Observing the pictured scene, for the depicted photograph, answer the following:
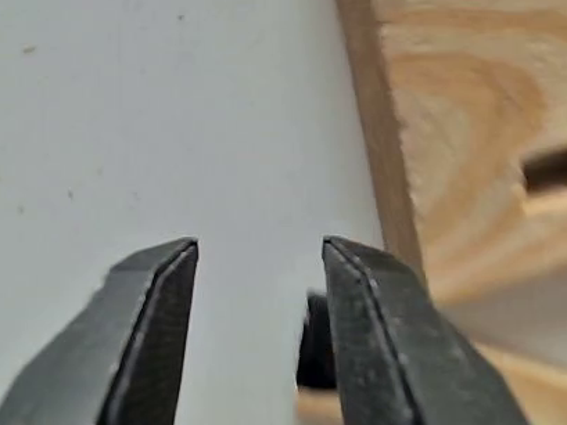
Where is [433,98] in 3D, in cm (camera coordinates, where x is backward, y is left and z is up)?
(-11.0, -3.8, 2.9)

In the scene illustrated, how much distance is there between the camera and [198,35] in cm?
12.0

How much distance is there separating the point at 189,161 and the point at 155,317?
0.208 feet

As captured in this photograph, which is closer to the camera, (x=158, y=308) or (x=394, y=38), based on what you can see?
(x=158, y=308)

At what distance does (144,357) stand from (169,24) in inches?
3.75

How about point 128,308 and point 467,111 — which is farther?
point 467,111

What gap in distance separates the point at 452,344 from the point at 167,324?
0.047 meters

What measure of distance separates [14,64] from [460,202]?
0.128 meters

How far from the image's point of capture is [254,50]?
12.3 centimetres

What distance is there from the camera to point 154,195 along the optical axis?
4.75 inches

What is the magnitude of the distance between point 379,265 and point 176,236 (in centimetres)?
6.5

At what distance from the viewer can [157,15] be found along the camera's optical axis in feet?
0.388

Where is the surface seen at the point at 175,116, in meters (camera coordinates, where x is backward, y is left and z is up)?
(-0.121, 0.031, 0.028)

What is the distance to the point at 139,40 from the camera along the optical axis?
0.118 metres

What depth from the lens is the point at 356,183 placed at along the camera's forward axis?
0.130 meters

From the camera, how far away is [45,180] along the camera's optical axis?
0.385ft

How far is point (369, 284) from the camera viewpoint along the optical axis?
0.234 ft

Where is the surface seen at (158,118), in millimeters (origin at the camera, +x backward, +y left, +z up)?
(-120, 36, 27)

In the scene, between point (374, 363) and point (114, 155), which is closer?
point (374, 363)

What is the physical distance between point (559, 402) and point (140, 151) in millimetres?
141

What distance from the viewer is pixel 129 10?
0.117 meters
